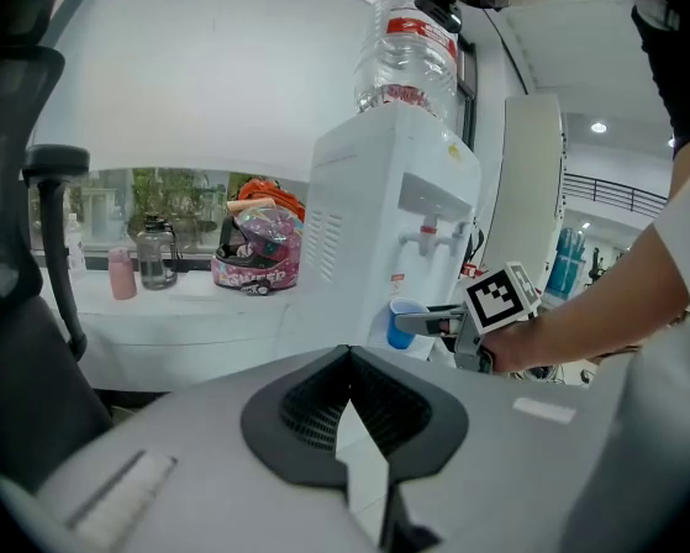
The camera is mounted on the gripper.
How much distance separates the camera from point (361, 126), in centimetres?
Point (361, 126) lies at roughly 22.9 cm from the camera.
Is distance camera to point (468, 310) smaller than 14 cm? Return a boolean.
false
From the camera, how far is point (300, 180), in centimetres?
From where the picture was taken, point (300, 180) is about 71.9 cm away.
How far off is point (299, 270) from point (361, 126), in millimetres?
The distance of point (361, 126) from point (299, 270) is about 352 mm.
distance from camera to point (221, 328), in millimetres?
Point (221, 328) is at a depth of 434 mm.
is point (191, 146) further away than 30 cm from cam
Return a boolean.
true
